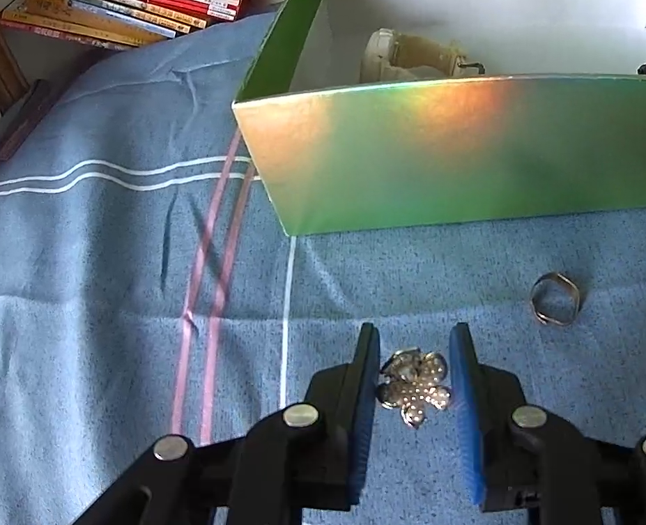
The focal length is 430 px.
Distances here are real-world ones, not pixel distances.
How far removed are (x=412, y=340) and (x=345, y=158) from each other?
0.231 ft

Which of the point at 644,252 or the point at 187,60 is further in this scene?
the point at 187,60

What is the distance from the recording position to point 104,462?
0.148m

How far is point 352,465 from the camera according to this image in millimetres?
71

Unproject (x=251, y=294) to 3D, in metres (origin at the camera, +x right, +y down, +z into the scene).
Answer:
(-0.031, 0.014, 0.182)

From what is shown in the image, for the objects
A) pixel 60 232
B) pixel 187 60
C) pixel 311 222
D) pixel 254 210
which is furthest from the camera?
pixel 187 60

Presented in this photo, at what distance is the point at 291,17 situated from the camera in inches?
7.83

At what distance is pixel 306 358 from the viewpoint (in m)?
0.159

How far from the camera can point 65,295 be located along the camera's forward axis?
20.8 cm

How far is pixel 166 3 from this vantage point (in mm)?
346

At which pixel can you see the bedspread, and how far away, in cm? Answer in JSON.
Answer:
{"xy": [99, 272], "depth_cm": 20.6}

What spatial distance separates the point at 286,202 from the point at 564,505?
5.82 inches

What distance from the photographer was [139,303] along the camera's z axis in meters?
0.193

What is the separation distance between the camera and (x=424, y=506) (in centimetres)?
11.8

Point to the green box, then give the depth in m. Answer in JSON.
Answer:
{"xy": [524, 161], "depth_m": 0.142}

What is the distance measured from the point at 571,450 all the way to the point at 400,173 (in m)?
0.116

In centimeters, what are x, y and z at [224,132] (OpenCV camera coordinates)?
(-6.4, -7.9, 25.5)

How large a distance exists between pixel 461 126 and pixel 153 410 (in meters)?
0.160

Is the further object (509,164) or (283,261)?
(283,261)
